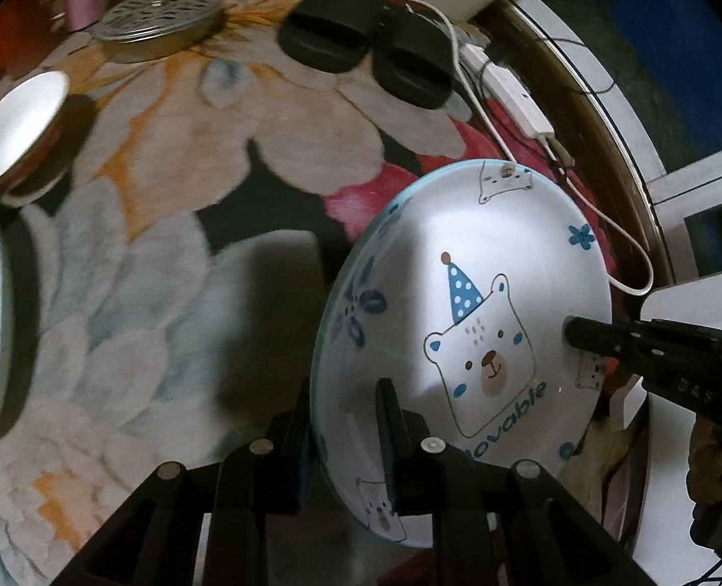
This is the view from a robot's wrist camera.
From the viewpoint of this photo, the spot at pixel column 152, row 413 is 0.141 m away.
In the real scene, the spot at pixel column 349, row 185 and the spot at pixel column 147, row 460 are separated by 0.236 m, point to point.
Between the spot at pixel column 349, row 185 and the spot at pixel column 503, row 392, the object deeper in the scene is the spot at pixel column 349, row 185.
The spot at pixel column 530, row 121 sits 0.345 m from the camera.
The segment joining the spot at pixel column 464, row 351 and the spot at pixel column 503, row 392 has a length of 0.039 m.
